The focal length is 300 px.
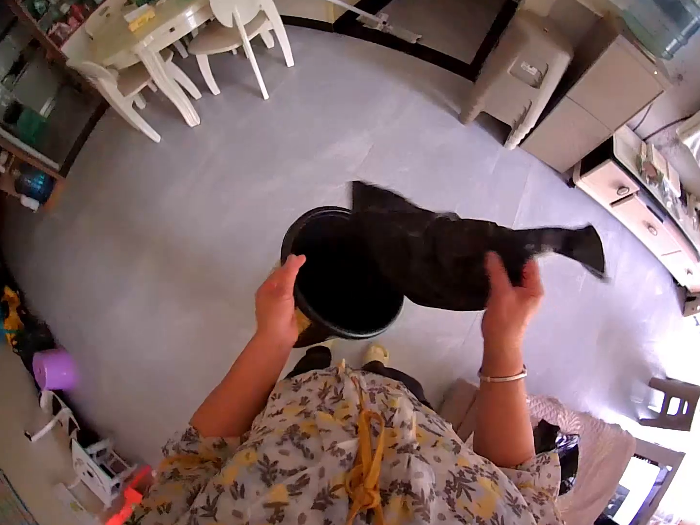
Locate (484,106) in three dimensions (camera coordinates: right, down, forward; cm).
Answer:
(64.4, -77.5, 119.7)

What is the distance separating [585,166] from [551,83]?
53.7cm

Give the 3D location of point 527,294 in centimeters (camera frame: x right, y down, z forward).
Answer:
(19.5, 3.4, 28.4)

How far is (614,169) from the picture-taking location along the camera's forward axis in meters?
1.034

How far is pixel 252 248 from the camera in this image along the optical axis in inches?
51.89

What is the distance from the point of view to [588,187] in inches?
48.70

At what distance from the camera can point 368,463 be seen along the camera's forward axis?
6.67 inches

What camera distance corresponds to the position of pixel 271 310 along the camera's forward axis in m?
0.370

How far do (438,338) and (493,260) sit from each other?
42.79 inches

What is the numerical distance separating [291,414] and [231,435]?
0.098m

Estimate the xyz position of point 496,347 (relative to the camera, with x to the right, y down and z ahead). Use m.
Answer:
(0.165, 0.095, 0.296)

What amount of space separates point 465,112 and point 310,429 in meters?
1.599

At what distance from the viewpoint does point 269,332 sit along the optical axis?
0.355m

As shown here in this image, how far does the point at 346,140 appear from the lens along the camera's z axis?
1.449 metres

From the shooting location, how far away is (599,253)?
254 millimetres

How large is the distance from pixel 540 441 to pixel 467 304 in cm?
83.4

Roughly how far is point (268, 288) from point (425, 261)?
21.4 centimetres

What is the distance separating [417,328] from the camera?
1.387 metres
